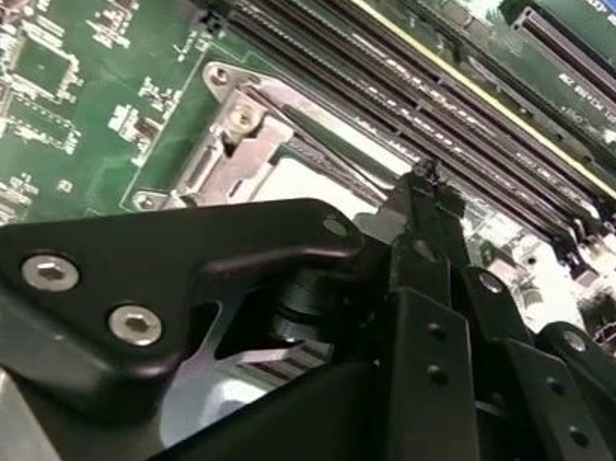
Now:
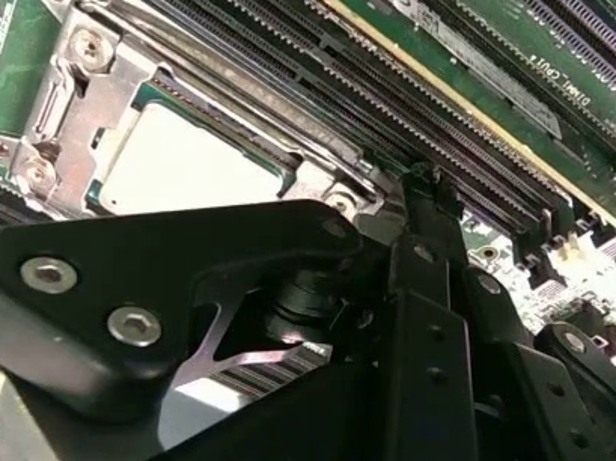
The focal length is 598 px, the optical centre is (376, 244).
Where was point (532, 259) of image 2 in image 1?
[571, 257]
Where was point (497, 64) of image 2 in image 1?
[545, 112]
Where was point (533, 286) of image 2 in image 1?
[574, 277]
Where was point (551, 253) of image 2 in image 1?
[585, 251]
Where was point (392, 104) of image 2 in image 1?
[465, 147]
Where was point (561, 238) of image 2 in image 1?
[593, 238]
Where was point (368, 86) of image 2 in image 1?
[449, 135]
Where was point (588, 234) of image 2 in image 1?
[612, 233]
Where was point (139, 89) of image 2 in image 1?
[276, 148]
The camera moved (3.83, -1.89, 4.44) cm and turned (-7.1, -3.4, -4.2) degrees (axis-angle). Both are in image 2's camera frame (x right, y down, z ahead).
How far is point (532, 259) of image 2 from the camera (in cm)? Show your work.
Match in image 1: (571, 257)
Lens distortion: small
Corrected for the turn = (571, 257) rotated by (7.1, 3.4, 4.2) degrees = (613, 198)
Parallax in x = 613 - 532 = 81 px
Pixels from centre = 613 - 376 = 237 px
Depth = (focal length × move right - pixels from centre × move ahead) / parallax = (598 × 3.83 - 237 × 4.44) / 81 = (2290.34 - 1052.28) / 81 = 1238.06 / 81 = 15.3 cm
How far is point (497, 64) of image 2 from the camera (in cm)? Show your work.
Match in image 1: (545, 112)
Lens distortion: small
Corrected for the turn = (545, 112) rotated by (7.1, 3.4, 4.2) degrees = (603, 43)
Parallax in x = 603 - 497 = 106 px
Pixels from centre = 603 - 376 = 227 px
Depth = (focal length × move right - pixels from centre × move ahead) / parallax = (598 × 3.83 - 227 × 4.44) / 106 = (2290.34 - 1007.88) / 106 = 1282.46 / 106 = 12.1 cm
